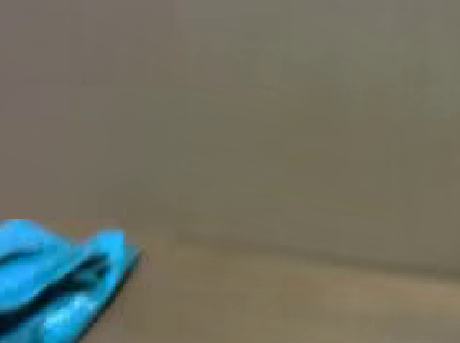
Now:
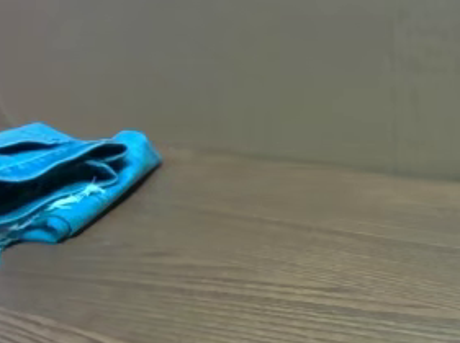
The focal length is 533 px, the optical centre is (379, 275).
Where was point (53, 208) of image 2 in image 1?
[46, 329]
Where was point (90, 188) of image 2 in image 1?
[79, 302]
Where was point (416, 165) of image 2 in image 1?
[378, 259]
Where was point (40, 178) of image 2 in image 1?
[33, 299]
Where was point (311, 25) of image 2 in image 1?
[278, 140]
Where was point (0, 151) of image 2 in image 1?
out of view
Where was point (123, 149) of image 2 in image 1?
[106, 256]
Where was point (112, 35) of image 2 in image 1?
[88, 136]
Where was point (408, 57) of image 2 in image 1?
[367, 172]
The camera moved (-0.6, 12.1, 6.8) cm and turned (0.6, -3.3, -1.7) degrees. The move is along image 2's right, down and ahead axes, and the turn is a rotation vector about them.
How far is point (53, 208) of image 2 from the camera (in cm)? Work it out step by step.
Same point in image 1: (46, 329)
Lens distortion: small
With the camera's turn undone = (46, 329) rotated by (-0.6, 3.3, 1.7) degrees = (85, 324)
Parallax in y = 324 − 208 = 116 px
Pixels from centre = 324 − 275 = 49 px
Depth = (focal length × move down − pixels from centre × move ahead) / parallax = (533 × 12.1 − 49 × 6.8) / 116 = (6449.3 − 333.2) / 116 = 6116.1 / 116 = 52.7 cm
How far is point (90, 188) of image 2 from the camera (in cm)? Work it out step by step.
Same point in image 1: (79, 302)
Lens distortion: small
With the camera's turn undone = (79, 302) rotated by (-0.6, 3.3, 1.7) degrees = (117, 299)
Parallax in y = 299 − 188 = 111 px
Pixels from centre = 299 − 275 = 24 px
Depth = (focal length × move down − pixels from centre × move ahead) / parallax = (533 × 12.1 − 24 × 6.8) / 111 = (6449.3 − 163.2) / 111 = 6286.1 / 111 = 56.6 cm
